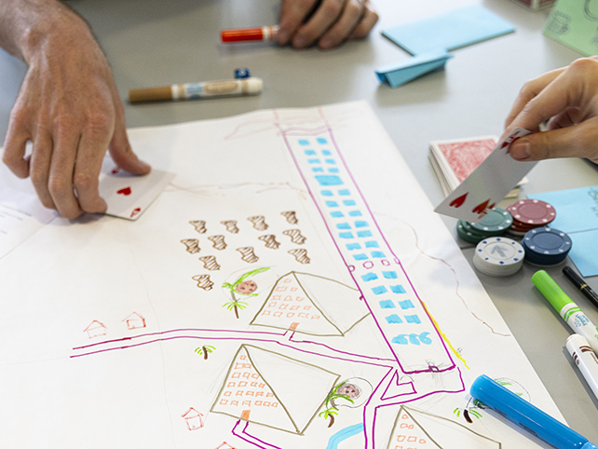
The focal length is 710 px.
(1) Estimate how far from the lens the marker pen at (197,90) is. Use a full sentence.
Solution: The range from the camera to the marker pen at (197,90) is 75.7 centimeters.
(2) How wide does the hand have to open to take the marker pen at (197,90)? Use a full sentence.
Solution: For the marker pen at (197,90), the width is 1.5 centimeters.
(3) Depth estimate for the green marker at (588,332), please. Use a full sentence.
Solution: The distance from the camera to the green marker at (588,332) is 48.5 centimeters.
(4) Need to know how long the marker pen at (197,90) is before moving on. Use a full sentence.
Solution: The physical length of the marker pen at (197,90) comes to roughly 14.2 centimeters.
